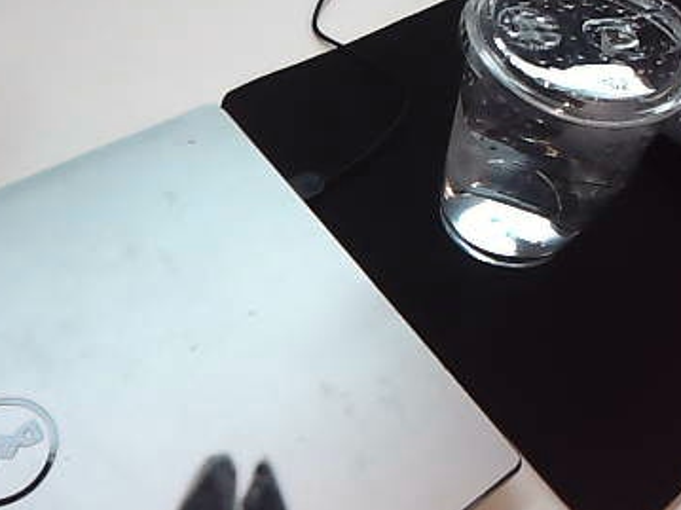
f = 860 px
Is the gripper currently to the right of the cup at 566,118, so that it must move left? No
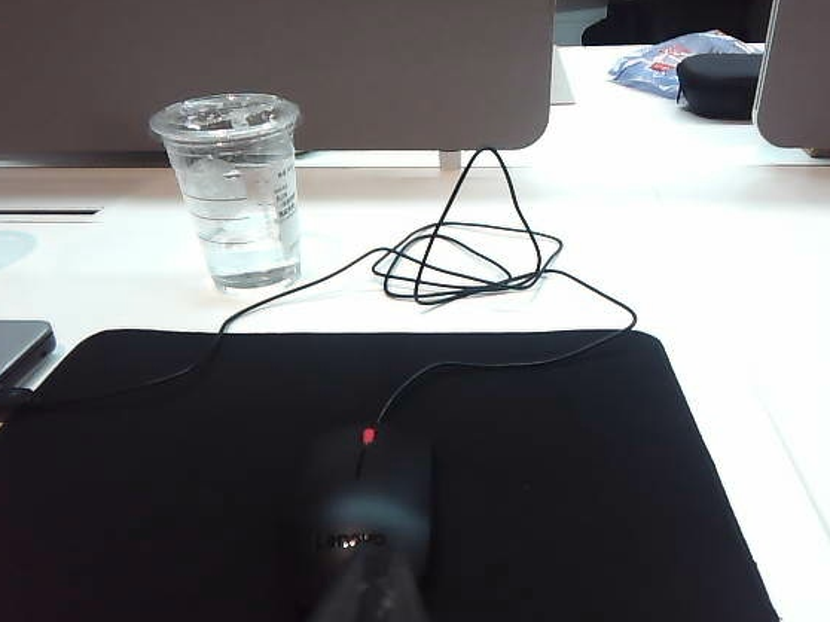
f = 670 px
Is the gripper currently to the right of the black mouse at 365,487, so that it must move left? Yes
